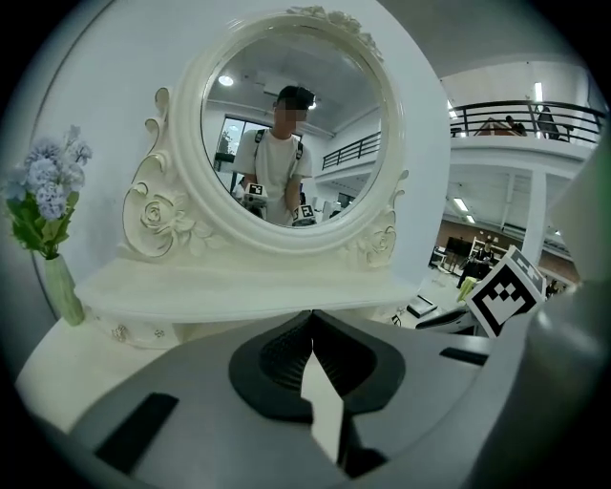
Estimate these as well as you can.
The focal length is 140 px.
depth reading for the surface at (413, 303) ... 41.4cm
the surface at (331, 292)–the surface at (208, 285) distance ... 21.9cm
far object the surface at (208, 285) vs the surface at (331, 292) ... the surface at (331, 292)
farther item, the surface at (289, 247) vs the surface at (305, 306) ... the surface at (289, 247)
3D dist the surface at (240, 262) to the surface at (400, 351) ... 27.6cm
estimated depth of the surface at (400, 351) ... 5.1cm
